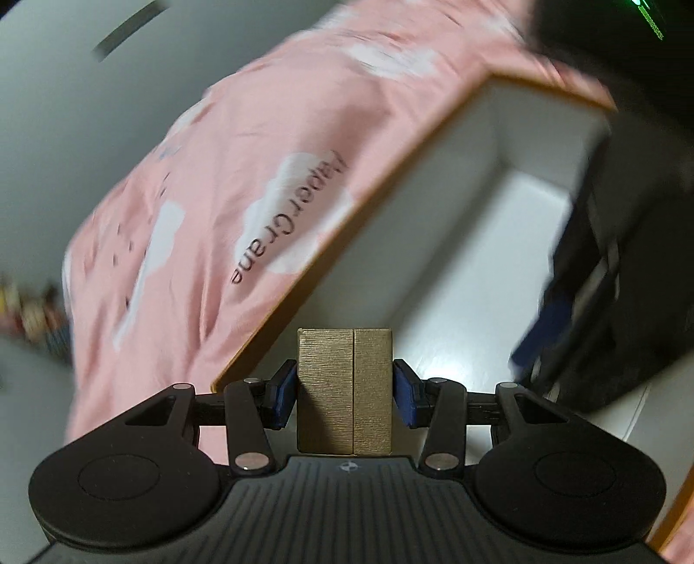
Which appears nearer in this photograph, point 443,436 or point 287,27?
point 443,436

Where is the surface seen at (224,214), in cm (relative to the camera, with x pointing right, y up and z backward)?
(-13.5, 8.4, -32.8)

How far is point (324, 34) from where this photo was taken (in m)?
0.71

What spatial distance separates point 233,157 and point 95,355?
0.32m

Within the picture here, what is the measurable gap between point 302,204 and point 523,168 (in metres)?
0.22

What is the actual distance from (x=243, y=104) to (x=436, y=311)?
352 mm

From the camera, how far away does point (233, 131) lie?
35.2 centimetres

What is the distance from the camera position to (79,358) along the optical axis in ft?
1.15

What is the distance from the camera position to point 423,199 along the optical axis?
0.23 metres

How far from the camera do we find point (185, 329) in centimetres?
29.2

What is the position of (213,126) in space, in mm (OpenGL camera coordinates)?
(-188, 228, -381)

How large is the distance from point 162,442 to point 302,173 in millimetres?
304

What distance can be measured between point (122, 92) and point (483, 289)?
1.77 metres

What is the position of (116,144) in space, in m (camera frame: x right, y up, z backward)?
(-1.164, 0.738, -1.189)

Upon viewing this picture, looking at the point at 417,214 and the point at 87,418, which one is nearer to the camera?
the point at 417,214

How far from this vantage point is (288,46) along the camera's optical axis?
75.3 cm

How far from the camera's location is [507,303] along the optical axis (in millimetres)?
226

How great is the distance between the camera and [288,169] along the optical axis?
12.33 inches

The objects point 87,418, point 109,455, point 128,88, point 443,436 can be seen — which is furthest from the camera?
point 128,88

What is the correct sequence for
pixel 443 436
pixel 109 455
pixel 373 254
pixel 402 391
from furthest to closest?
pixel 373 254
pixel 402 391
pixel 443 436
pixel 109 455

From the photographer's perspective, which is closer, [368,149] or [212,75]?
[368,149]

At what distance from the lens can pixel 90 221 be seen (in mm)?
616

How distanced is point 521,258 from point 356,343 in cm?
17.6
